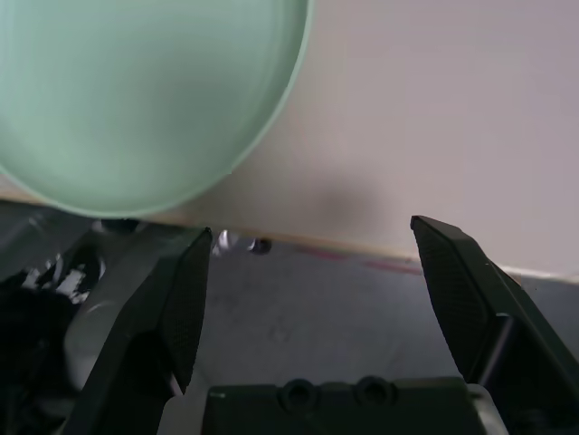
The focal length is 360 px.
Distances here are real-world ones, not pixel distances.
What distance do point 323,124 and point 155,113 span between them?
3.85 inches

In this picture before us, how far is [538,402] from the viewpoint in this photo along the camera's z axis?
0.224 feet

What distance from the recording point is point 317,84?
191 millimetres

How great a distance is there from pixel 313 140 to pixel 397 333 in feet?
2.58

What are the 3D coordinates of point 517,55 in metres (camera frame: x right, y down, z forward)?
(0.115, -0.080, 0.175)

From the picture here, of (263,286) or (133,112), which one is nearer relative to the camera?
(133,112)

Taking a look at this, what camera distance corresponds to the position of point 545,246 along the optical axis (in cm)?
18.0

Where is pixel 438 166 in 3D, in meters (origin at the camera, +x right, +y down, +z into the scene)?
(0.080, -0.027, 0.185)

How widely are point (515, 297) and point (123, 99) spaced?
0.703ft

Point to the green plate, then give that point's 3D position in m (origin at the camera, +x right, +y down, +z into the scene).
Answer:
(137, 90), at (-0.086, -0.074, 0.207)

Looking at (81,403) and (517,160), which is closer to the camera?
(81,403)

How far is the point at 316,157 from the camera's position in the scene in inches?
7.67

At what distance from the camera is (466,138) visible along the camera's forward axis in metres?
0.18

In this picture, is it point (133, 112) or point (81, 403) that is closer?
point (81, 403)

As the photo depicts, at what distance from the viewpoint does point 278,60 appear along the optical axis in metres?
0.19

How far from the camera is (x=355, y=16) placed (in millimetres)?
185

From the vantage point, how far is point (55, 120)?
214 mm

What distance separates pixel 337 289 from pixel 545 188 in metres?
0.72
